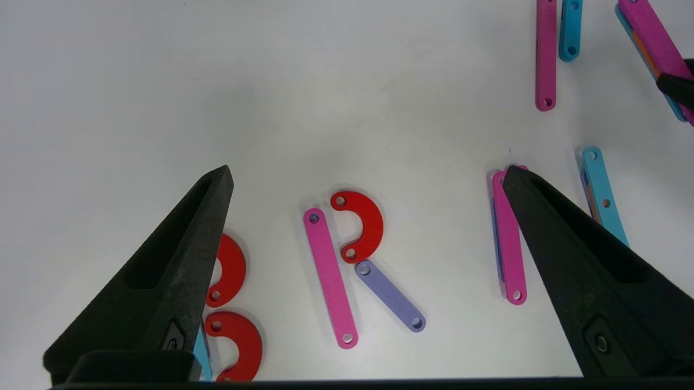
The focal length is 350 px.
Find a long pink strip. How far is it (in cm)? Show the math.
Pixel: (507, 223)
Edges: (500, 171), (517, 304)
Size in pixels = sqrt((517 - 500)**2 + (304 - 171)**2) = 134 px
True size ~ 13.1 cm
Depth = focal length * true size / size in pixels = 350 * 13.1 / 134 = 34.2 cm
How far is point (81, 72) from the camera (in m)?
0.32
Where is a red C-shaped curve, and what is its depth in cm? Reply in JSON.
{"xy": [355, 202], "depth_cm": 33.4}
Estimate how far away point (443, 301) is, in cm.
33.9
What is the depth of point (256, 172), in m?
0.33
